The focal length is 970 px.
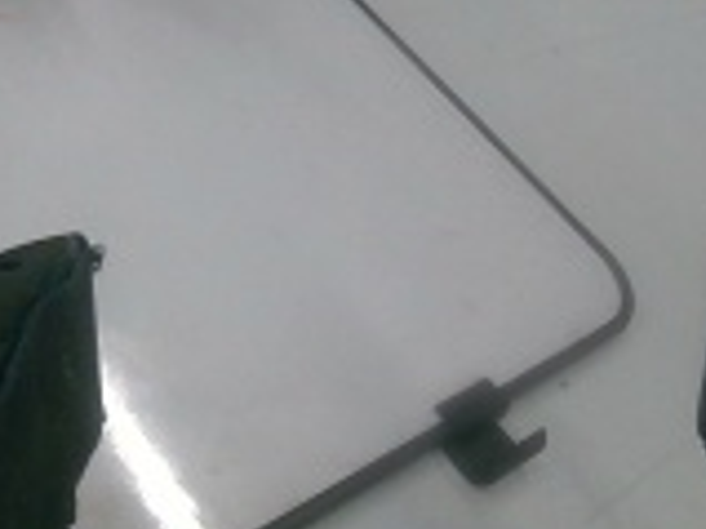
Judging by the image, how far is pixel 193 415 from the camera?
173 millimetres

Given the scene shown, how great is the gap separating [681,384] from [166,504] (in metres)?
0.14

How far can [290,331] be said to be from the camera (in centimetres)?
19.4

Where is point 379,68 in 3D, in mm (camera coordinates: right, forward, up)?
(7, 267, 54)

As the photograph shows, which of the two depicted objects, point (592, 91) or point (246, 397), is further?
point (592, 91)

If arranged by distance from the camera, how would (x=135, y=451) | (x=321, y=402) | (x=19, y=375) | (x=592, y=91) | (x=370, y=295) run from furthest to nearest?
1. (x=592, y=91)
2. (x=370, y=295)
3. (x=321, y=402)
4. (x=135, y=451)
5. (x=19, y=375)

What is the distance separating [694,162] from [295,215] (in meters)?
0.15

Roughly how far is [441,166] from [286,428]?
96 millimetres

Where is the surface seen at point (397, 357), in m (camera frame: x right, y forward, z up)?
(0.009, 0.200, -0.019)

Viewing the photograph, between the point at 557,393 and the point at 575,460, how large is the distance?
1.7cm

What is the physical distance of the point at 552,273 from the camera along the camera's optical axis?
23.8 centimetres

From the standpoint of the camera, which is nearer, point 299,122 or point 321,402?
point 321,402

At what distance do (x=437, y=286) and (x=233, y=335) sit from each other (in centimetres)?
5.4

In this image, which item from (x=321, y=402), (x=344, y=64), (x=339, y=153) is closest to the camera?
(x=321, y=402)

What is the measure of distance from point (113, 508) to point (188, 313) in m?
0.04

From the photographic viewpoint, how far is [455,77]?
28.6 centimetres

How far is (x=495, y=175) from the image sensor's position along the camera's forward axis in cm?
25.5

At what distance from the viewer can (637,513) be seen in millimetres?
203

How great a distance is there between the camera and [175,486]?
16.2cm

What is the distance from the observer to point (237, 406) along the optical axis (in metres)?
0.18

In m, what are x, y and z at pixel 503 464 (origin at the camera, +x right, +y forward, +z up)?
(0.030, 0.193, -0.040)

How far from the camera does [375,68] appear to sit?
0.27 meters

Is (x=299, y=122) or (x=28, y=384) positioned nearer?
(x=28, y=384)
